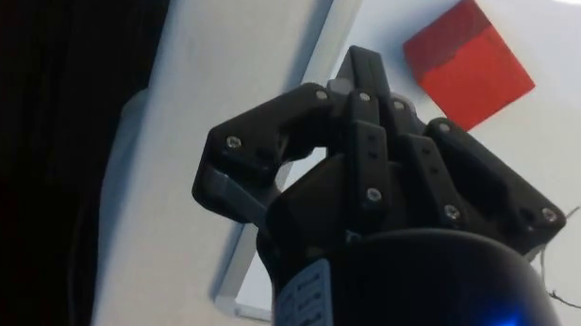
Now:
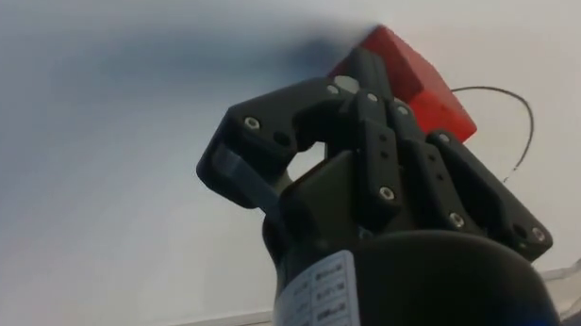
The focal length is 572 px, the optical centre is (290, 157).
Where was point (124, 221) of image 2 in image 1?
hidden
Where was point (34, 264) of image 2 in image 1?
hidden
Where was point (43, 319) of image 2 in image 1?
hidden
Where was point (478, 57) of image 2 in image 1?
out of view
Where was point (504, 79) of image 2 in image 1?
out of view
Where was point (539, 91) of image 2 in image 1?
out of view
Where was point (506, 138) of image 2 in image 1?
out of view
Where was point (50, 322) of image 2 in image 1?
hidden
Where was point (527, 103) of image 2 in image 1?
out of view
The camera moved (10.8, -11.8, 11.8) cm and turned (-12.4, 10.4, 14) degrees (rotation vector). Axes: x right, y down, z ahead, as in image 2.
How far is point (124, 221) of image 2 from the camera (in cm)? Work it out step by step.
Same point in image 1: hidden, so can't triangulate
Estimated depth ≈ 34.5 cm
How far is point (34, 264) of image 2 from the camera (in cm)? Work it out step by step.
Same point in image 1: hidden, so can't triangulate
Estimated depth ≈ 35.0 cm
